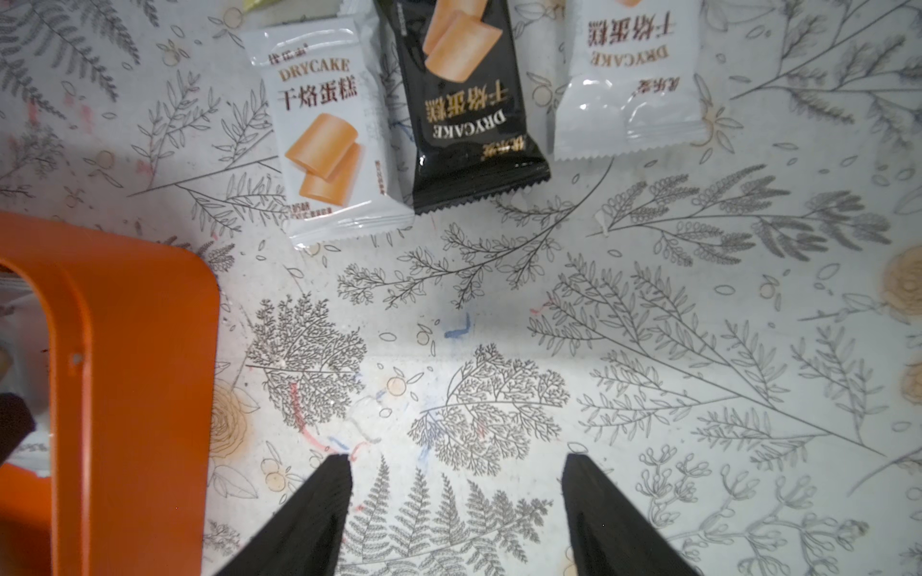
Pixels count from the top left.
wrist camera: gripper needs up or down to point at the black packet seen at <468, 166>?

Up

What's the approach distance from the fingertips to the white packet seen at <629, 106>, in centimeters?

Approx. 7.4 centimetres

what in-plane offset gets the end effector aligned with the white packet seen at <629, 106> in the wrist cam view
Measure in centimeters.

Right: 6.3 centimetres / up: 9.0 centimetres

Could you tell me how far to the left or right the black packet seen at <468, 166> is from the fingers, in centimeters?

Right: 0.4 centimetres

